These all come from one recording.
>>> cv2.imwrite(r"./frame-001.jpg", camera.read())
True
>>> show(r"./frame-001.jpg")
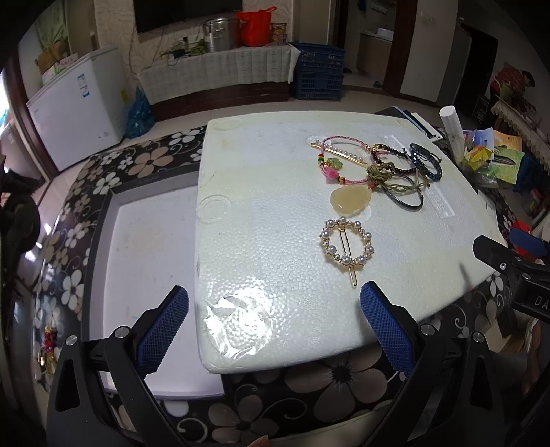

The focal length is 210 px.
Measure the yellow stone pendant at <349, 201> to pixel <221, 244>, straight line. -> 10.5 cm
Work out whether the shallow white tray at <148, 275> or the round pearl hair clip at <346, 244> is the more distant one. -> The shallow white tray
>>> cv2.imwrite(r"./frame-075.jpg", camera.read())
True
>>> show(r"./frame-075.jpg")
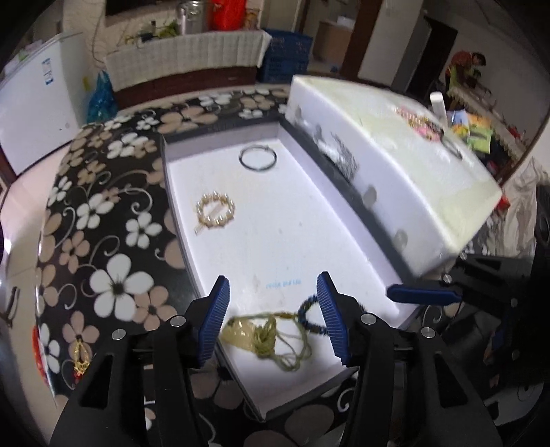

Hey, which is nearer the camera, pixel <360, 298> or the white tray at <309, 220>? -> Pixel <360, 298>
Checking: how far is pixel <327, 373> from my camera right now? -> 14.2 cm
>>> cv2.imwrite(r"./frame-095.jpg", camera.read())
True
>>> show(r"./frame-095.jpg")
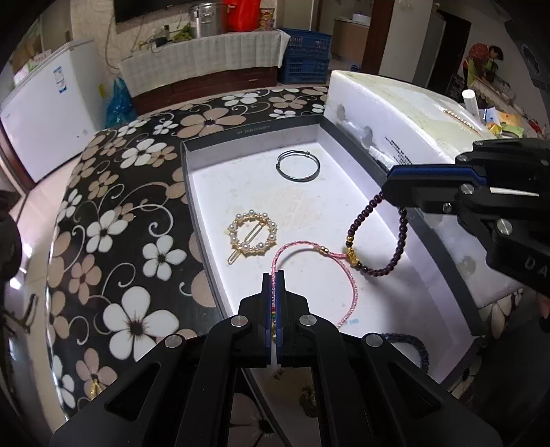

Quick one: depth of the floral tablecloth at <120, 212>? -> 18.8 cm
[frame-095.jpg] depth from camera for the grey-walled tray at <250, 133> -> 21.4 cm
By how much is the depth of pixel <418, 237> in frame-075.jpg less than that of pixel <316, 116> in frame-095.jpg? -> 8.0 cm
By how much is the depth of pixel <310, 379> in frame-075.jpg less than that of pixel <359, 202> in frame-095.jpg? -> 6.6 cm
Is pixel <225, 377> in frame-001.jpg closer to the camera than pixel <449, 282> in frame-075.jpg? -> No
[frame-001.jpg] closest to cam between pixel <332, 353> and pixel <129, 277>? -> Pixel <332, 353>
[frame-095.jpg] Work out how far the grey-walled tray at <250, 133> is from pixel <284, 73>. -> 166.7 cm
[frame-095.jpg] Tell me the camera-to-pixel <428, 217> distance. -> 14.8 cm
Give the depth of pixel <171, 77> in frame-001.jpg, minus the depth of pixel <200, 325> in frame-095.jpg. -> 98.2 cm
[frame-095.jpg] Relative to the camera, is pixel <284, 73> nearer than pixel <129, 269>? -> No
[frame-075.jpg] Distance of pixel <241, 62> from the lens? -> 123.1 cm
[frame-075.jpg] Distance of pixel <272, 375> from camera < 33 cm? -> Yes
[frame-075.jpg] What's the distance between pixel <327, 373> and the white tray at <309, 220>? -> 15.3 cm
